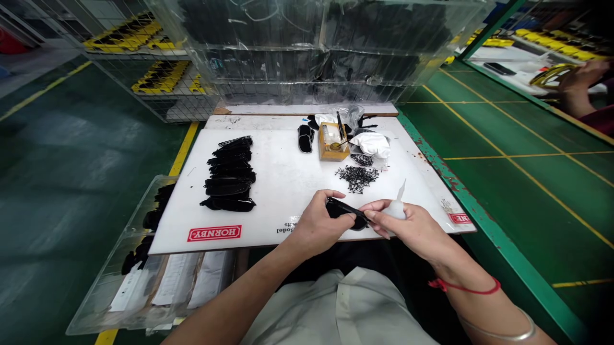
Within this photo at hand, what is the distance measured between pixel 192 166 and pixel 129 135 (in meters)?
1.81

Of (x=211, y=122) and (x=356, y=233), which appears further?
(x=211, y=122)

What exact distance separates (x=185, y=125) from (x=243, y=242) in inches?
71.58

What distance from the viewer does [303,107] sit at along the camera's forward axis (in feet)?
1.63

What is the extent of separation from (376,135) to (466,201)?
29.4 centimetres

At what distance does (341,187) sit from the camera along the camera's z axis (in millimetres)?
327

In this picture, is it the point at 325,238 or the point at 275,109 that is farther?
the point at 275,109

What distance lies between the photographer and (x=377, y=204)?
0.742ft

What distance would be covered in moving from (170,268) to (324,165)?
2.643 ft

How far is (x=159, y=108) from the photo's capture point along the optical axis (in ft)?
4.12

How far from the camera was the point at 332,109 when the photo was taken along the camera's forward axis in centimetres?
45.6

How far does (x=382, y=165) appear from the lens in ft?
1.21

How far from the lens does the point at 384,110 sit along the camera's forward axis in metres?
0.50

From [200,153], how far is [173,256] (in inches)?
24.92

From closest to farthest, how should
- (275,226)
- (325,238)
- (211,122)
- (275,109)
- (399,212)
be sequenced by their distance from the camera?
(325,238), (399,212), (275,226), (211,122), (275,109)

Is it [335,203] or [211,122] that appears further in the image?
[211,122]

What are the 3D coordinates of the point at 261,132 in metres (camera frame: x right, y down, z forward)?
(-0.120, -0.146, 0.415)

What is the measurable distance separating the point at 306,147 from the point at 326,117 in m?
0.15

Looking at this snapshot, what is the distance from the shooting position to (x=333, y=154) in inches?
13.05

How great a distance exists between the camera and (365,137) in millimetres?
361

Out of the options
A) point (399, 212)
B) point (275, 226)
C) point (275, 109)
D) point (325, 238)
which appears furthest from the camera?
point (275, 109)

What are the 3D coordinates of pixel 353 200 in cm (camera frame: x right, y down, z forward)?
(10.3, 7.9, 31.2)

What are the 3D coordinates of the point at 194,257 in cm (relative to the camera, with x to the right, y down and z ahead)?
(-44.1, 45.7, 59.7)
